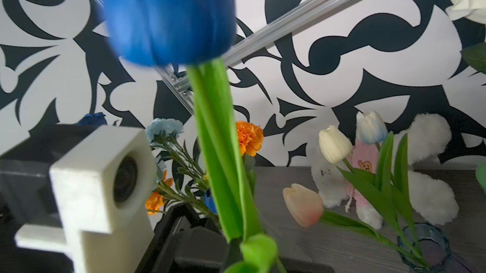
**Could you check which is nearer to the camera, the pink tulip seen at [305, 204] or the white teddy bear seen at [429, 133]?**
pink tulip

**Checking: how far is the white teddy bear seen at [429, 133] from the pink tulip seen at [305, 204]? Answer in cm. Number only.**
32.5

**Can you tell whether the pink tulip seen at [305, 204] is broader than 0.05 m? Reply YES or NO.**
NO

